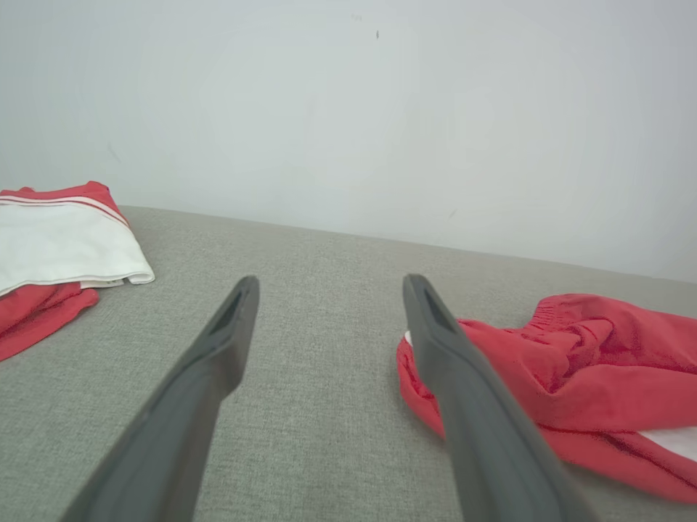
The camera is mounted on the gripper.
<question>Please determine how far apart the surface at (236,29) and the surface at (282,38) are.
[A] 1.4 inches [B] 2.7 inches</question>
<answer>[B]</answer>
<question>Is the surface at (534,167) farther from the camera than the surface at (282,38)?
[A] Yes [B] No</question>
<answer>[A]</answer>
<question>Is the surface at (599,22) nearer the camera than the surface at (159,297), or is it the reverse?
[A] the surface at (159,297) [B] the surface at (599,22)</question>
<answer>[A]</answer>
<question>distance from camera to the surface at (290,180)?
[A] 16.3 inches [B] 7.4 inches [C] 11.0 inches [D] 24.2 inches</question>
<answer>[D]</answer>
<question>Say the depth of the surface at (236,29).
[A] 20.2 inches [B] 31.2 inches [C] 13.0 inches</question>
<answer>[A]</answer>
